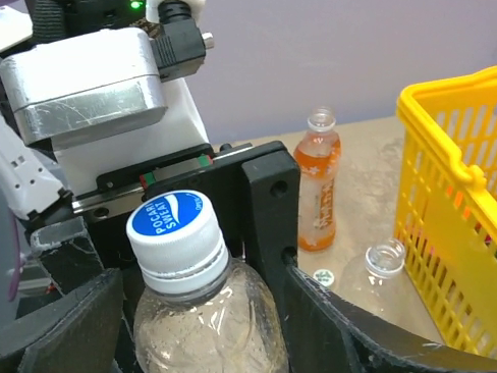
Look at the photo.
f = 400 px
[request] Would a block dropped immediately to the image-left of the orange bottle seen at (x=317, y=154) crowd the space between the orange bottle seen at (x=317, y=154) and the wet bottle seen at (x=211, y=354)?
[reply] yes
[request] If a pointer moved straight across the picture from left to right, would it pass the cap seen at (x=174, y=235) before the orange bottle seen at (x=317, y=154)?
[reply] yes
